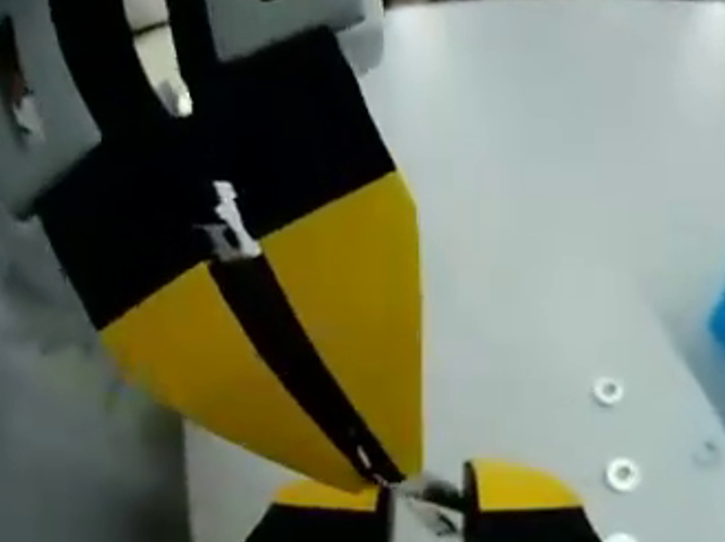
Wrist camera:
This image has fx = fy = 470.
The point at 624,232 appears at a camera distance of 0.257 metres.
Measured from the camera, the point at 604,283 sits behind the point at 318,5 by 0.179 metres.
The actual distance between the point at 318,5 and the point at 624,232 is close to 0.263 metres.
